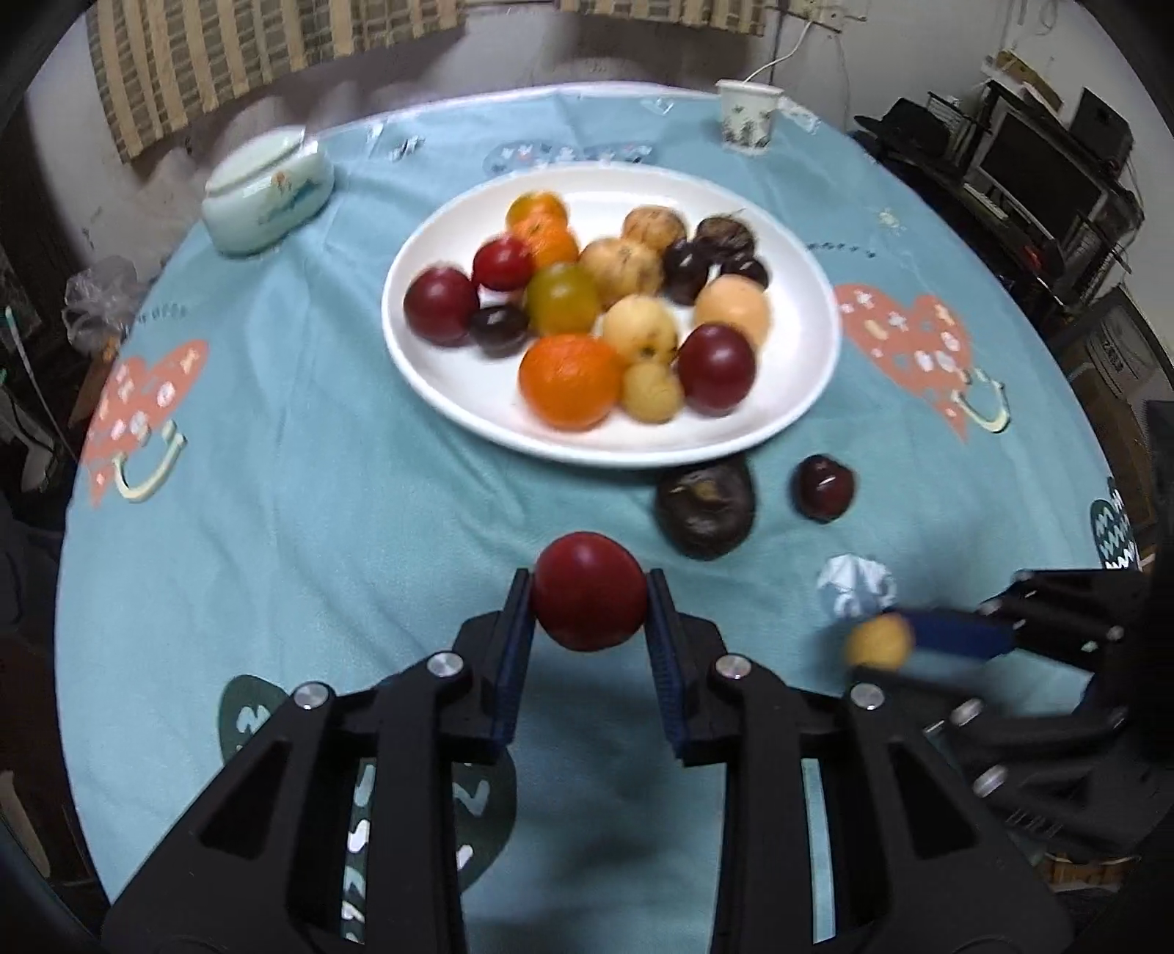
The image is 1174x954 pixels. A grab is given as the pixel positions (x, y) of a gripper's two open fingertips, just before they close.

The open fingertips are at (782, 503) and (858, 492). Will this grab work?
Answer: Yes

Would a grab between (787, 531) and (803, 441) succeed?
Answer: No

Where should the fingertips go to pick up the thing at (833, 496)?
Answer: [[802, 547], [827, 445]]

